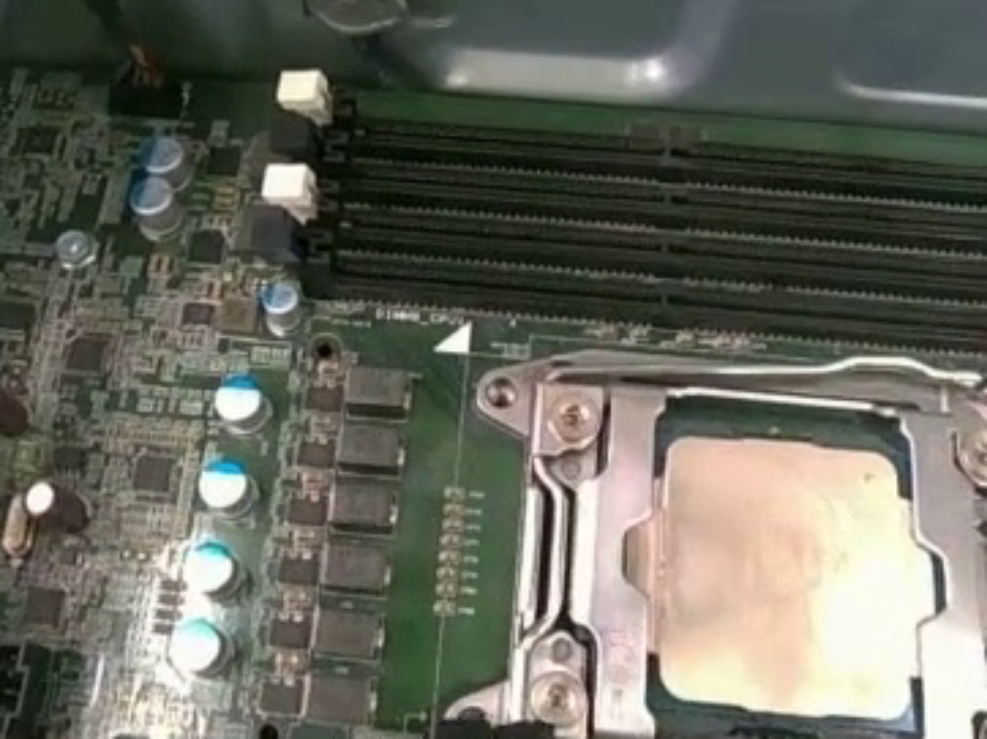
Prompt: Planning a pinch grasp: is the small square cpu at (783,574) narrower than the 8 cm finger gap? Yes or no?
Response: yes

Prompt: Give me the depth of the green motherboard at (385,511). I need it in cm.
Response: 18.1 cm

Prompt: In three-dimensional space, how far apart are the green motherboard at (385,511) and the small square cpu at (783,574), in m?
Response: 0.065 m

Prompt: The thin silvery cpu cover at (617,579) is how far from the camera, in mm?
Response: 173 mm

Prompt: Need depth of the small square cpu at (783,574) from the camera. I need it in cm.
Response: 17.1 cm

